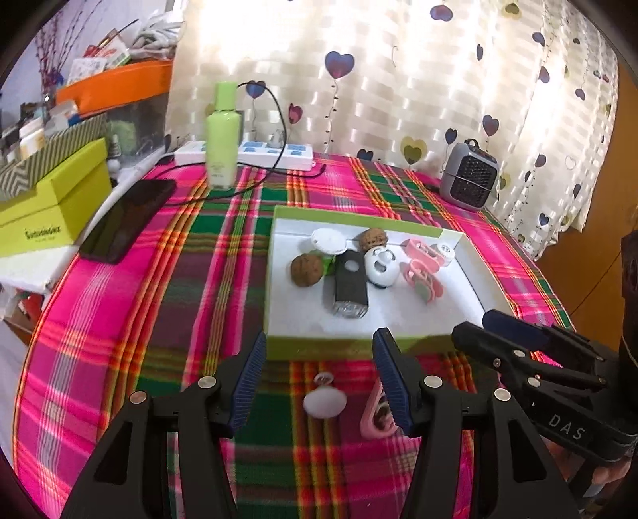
Q1. Measure how far the walnut at (x=306, y=267) and the green bottle at (x=224, y=121) are from each other. Reply in plain English.
A1. Straight-line distance, the walnut at (x=306, y=267) to the green bottle at (x=224, y=121): 21.6 centimetres.

Q2. I'm about to grab the walnut at (x=306, y=267). How wide is it? Reply in plain English.
A2. The walnut at (x=306, y=267) is roughly 2.7 centimetres across.

Q3. I'd like the distance from the camera to the walnut at (x=306, y=267). Reply in plain English.
A3. Relative to the camera, the walnut at (x=306, y=267) sits at a depth of 20.0 centimetres.

Q4. From the pink clip at (x=417, y=249), how far is the plaid cloth at (x=151, y=323)? Reply in plain English.
A4. From the pink clip at (x=417, y=249) to the plaid cloth at (x=151, y=323) it is 27.2 centimetres.

